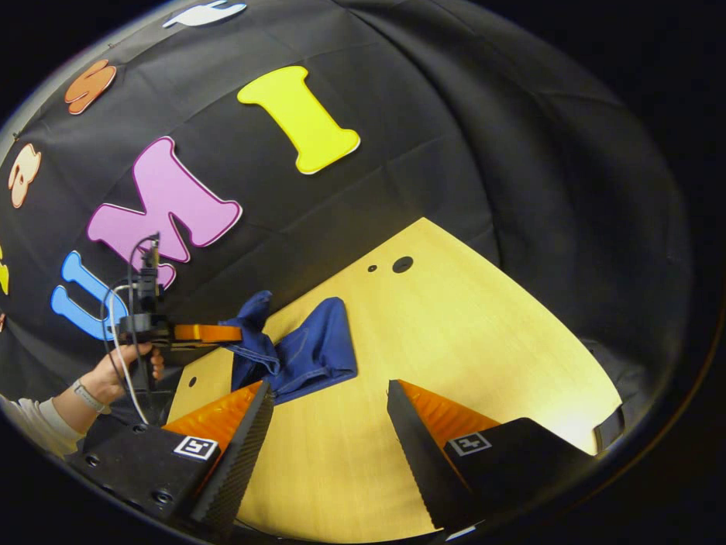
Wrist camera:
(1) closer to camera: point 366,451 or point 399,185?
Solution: point 366,451
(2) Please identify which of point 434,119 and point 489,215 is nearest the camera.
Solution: point 434,119
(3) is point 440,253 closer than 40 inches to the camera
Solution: yep
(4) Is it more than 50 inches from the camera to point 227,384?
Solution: nope
